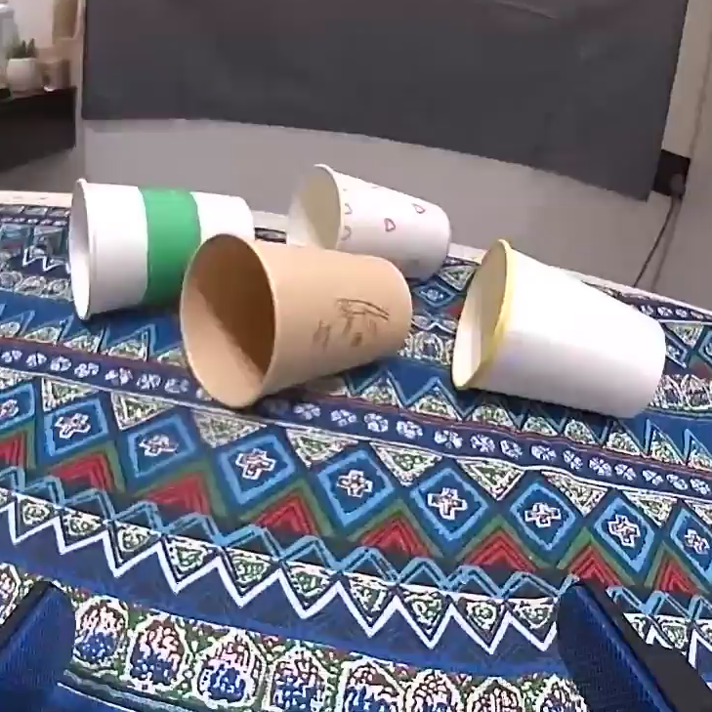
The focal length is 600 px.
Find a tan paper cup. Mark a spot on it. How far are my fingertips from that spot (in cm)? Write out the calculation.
Where the fingertips would meet: at (312, 584), depth ≈ 12.9 cm
Tan paper cup: at (247, 299), depth ≈ 26.8 cm
Forward = object depth - fingertip depth = 26.8 - 12.9 = 13.9 cm
Right of the fingertips ≈ -2.8 cm
Down from the fingertips ≈ -9.0 cm
Straight-line distance = √(forward² + right² + down²) = √(13.9² + (-2.8)² + (-9.0)²) = 16.8 cm
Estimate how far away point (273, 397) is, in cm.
26.1
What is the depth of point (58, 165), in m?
1.152
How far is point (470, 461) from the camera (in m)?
0.236
